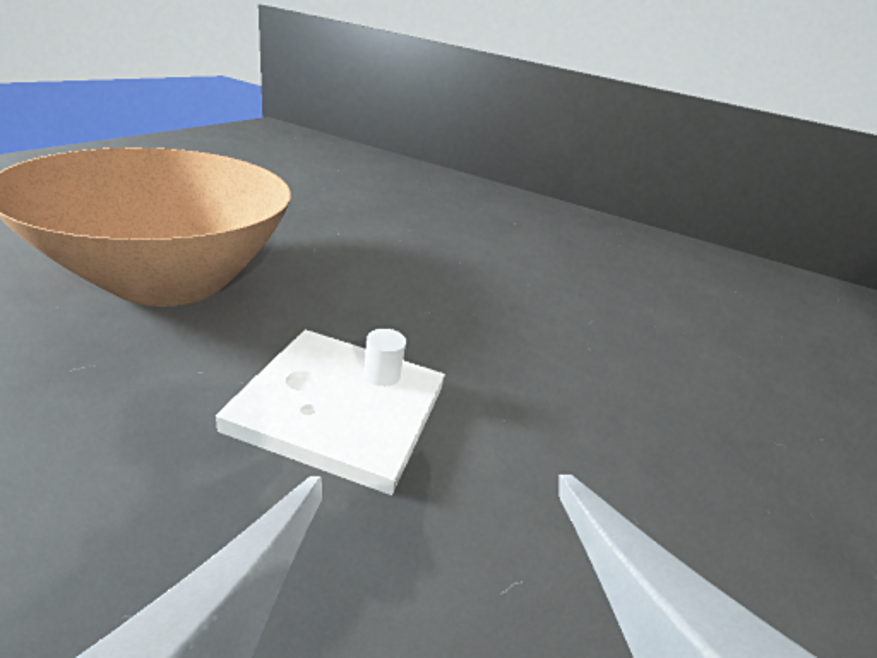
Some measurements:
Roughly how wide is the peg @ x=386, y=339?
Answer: around 0.021 metres
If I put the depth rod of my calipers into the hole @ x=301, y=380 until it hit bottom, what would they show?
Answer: around 0.005 metres
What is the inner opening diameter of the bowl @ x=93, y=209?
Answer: around 0.165 metres
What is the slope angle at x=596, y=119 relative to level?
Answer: around 90°
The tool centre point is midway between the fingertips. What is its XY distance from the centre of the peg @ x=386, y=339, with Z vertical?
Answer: around 0.127 metres
